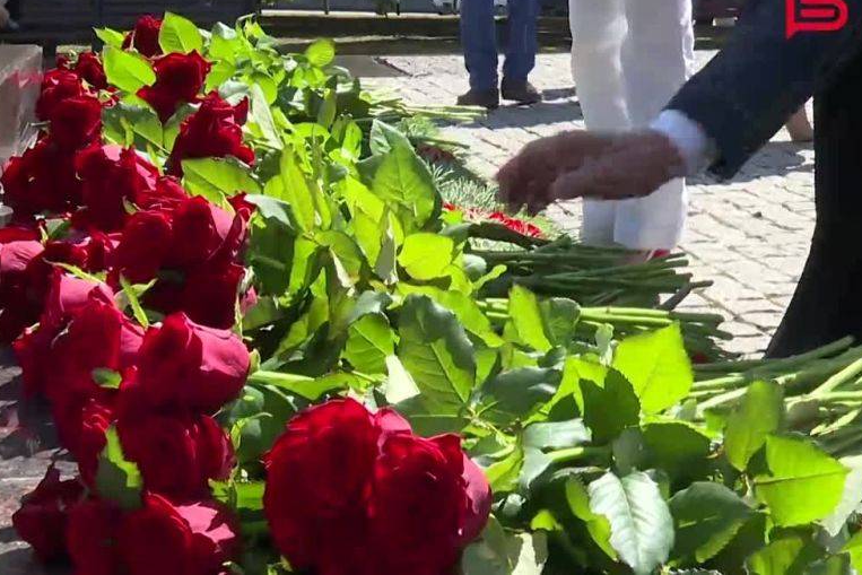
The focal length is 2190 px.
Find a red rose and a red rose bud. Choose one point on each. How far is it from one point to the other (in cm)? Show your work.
Red rose: pixel (185, 256), depth ≈ 131.1 cm
Red rose bud: pixel (185, 368), depth ≈ 114.7 cm
Difference across the image ≈ 6.0 cm
Depth difference = 131.1 - 114.7 = 16.4 cm
Total distance = sqrt(difference across the image^2 + depth difference^2) = sqrt(6.0^2 + 16.4^2) = 17.5 cm
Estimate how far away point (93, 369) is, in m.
1.182
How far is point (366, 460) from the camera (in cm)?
107.4
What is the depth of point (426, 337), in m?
1.220
